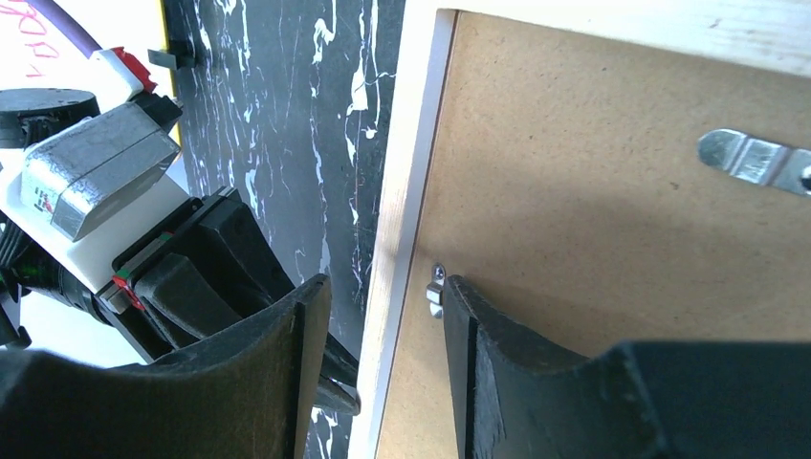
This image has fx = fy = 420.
Should the hand be moved left or right to match up with the brown backing at 615,243? Reply in plain English.
To center on the brown backing at 615,243, the arm must translate right.
Is the metal clip at 773,164 to the gripper's left or to its right? Reply in plain English.
From the hand's current position, the metal clip at 773,164 is to the right.
